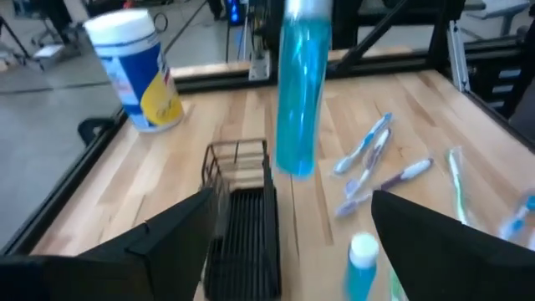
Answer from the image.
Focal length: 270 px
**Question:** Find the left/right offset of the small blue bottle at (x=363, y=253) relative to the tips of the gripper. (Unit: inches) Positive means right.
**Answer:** +2.8

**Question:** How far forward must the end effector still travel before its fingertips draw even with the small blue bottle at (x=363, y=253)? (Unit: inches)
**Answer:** 3.6

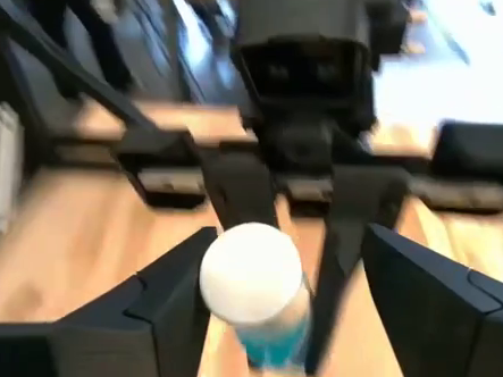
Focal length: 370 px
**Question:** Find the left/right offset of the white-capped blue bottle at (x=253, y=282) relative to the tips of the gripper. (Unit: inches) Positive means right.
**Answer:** -0.5

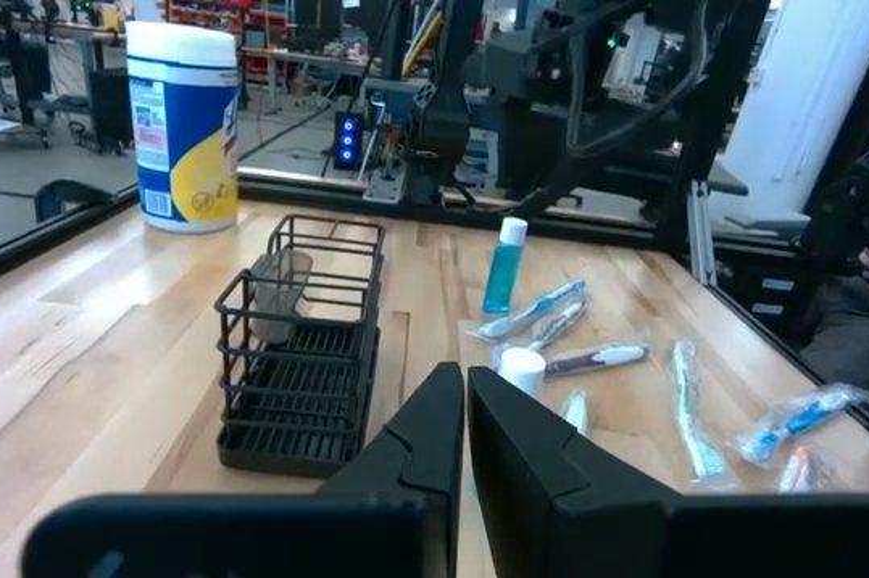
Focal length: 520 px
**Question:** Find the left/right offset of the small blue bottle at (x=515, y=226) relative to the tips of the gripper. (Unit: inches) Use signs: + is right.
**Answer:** +3.2

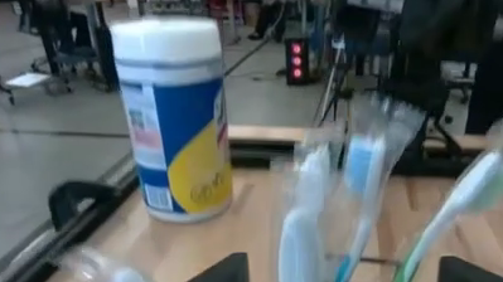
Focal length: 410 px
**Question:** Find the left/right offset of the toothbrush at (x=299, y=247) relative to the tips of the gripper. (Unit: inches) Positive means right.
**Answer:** -0.5

